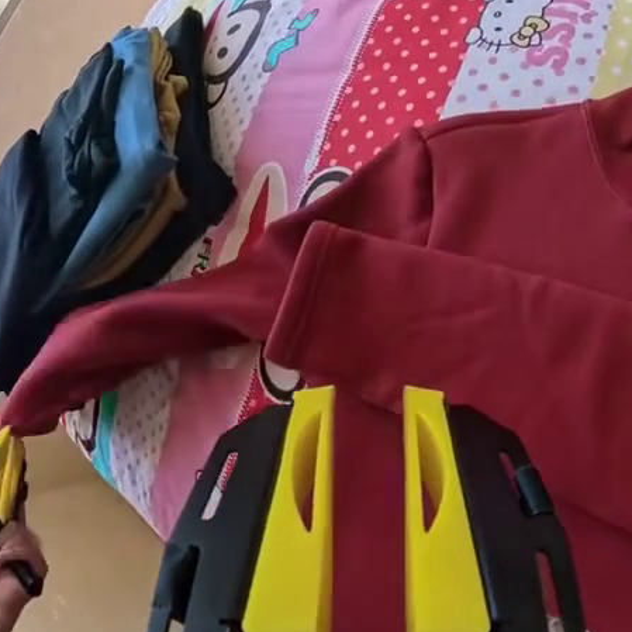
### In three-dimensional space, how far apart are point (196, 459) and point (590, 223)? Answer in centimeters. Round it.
44 cm

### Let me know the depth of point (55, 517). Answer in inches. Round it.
48 in

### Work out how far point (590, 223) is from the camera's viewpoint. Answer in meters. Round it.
0.23 m

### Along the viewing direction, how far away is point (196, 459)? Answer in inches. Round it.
16 in

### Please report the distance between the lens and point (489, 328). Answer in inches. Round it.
9 in

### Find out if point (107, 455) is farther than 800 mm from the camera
No

